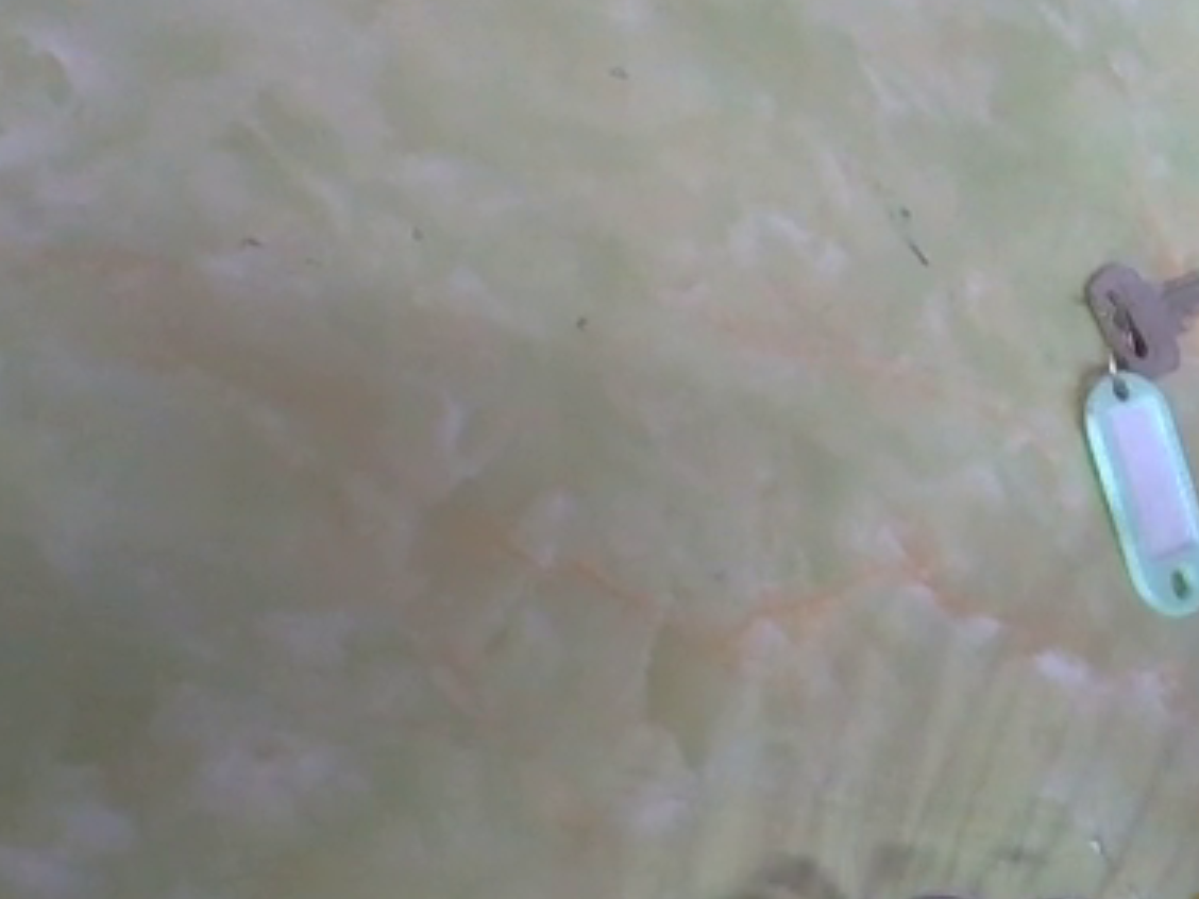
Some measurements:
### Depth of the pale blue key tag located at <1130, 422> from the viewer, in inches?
Approximately 9.6 in.

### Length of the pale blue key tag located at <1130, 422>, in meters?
Approximately 0.049 m.

